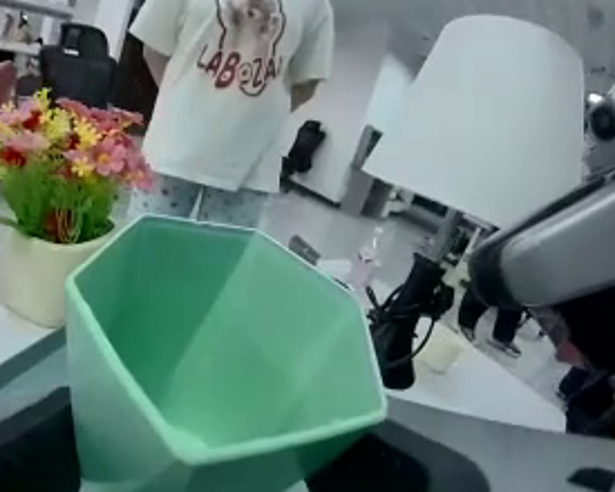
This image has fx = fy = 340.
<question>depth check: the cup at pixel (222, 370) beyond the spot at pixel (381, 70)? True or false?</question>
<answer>False.</answer>
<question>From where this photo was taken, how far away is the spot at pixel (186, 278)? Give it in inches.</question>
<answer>About 3.6 inches.</answer>
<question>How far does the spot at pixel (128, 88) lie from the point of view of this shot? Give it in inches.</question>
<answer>It's roughly 107.8 inches from the lens.</answer>
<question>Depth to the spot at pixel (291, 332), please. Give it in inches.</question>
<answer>It's roughly 3.9 inches from the lens.</answer>
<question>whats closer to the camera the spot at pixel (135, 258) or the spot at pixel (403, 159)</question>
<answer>That's the spot at pixel (135, 258).</answer>
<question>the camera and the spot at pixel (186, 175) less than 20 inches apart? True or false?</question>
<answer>False.</answer>
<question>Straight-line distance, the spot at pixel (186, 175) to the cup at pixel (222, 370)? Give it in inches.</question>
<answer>The distance is about 32.6 inches.</answer>
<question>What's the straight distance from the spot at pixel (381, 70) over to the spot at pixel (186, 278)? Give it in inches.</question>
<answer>Just about 198.8 inches.</answer>
